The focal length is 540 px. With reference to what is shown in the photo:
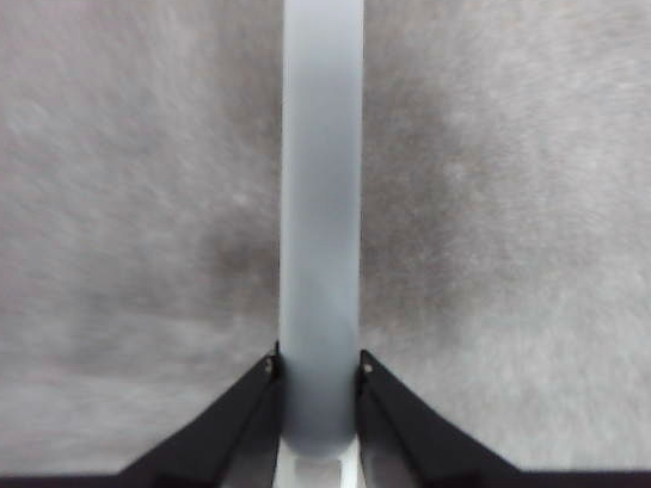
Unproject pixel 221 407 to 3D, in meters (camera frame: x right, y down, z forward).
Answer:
(-0.019, 0.030, 0.099)

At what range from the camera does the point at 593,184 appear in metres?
0.211

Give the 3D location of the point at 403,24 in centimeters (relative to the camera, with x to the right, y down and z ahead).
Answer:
(3.2, -9.0, 22.5)

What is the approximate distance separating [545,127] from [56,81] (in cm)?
19.2

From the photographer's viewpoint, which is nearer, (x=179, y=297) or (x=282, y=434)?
(x=282, y=434)

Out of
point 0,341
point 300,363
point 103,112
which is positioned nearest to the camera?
point 300,363

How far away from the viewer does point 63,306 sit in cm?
19.6

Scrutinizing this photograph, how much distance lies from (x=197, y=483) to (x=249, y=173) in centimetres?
14.9

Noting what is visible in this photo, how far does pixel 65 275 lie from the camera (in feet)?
0.650

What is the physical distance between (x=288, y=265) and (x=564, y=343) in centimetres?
12.9

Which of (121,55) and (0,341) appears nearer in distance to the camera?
(0,341)

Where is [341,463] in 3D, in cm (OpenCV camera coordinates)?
(0.4, 5.0, 12.3)

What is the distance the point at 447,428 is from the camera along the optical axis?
0.091 m

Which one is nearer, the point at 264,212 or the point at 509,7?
the point at 264,212

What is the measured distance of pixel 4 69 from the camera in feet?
0.708

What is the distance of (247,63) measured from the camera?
219mm

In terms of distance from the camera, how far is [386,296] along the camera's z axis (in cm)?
19.9

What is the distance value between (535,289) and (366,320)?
0.209 feet

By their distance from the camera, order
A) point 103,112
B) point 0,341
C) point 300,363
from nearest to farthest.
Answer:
point 300,363 < point 0,341 < point 103,112

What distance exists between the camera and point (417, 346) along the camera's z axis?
195mm

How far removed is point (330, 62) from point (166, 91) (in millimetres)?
124

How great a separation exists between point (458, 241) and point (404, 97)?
62 millimetres

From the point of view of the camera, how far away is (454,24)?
0.226 metres
